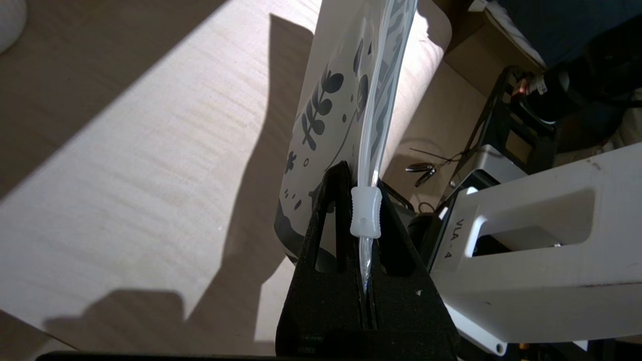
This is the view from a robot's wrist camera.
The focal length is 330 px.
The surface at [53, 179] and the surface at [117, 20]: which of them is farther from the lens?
the surface at [117, 20]

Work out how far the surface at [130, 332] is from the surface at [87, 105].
about 146 millimeters

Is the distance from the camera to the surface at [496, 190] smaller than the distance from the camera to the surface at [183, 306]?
nope

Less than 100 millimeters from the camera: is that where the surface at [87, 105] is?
nope

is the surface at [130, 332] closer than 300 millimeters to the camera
yep

